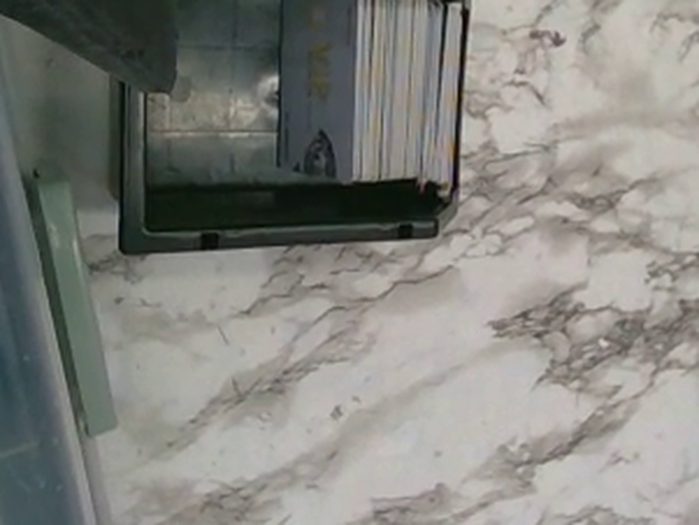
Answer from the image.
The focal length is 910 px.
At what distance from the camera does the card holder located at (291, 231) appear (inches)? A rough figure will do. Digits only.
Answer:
15
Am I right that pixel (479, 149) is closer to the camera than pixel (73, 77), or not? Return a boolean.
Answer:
False
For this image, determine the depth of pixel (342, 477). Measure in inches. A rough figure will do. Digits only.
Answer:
21
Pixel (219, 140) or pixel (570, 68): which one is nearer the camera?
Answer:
pixel (219, 140)
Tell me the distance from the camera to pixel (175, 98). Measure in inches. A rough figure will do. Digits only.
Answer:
17
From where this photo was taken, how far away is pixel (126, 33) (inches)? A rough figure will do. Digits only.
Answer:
5
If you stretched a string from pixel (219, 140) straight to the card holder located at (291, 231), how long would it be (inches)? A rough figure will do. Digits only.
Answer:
3
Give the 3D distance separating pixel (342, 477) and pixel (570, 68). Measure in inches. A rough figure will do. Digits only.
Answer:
11
